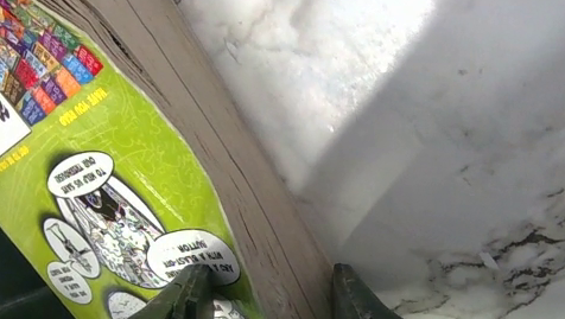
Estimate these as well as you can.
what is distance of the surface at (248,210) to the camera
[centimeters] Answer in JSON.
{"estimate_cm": 13.0}

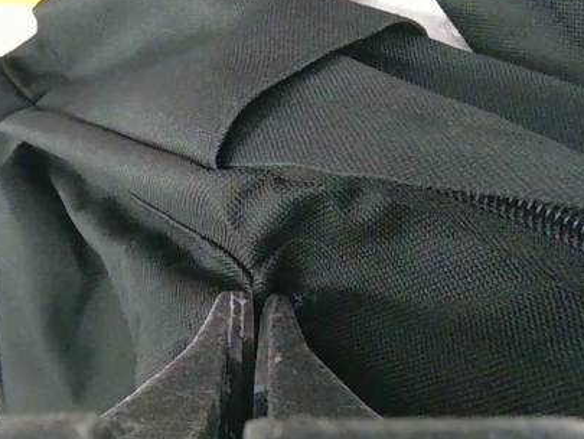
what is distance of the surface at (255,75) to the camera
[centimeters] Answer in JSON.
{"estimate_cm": 15.8}

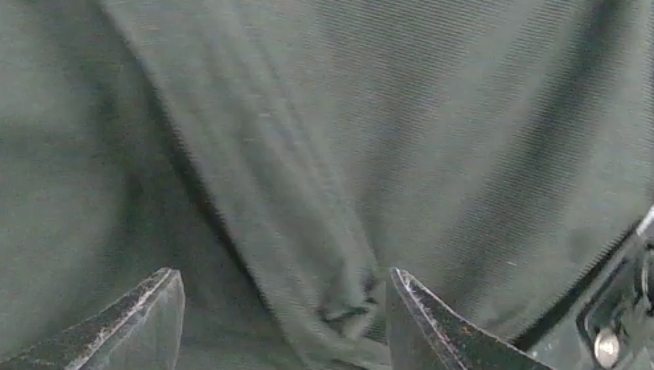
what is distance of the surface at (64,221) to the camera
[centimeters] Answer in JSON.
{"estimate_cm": 18.1}

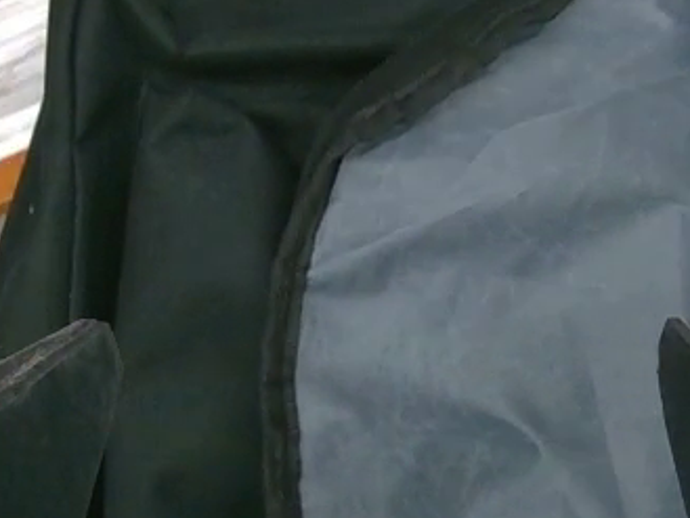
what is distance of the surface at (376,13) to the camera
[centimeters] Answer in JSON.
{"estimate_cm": 31.6}

